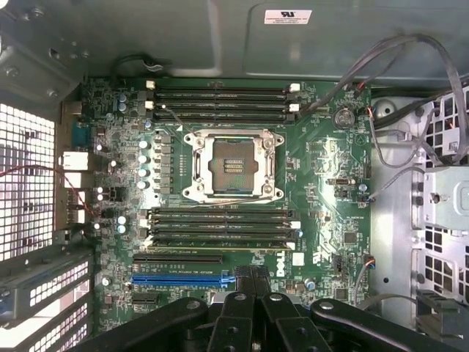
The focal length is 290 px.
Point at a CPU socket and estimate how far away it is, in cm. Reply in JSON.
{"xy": [233, 160], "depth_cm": 29.6}
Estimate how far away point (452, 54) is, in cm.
24.9
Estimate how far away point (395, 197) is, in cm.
31.5
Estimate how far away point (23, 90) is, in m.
0.21
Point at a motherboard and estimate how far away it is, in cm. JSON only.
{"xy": [217, 177], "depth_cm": 29.5}
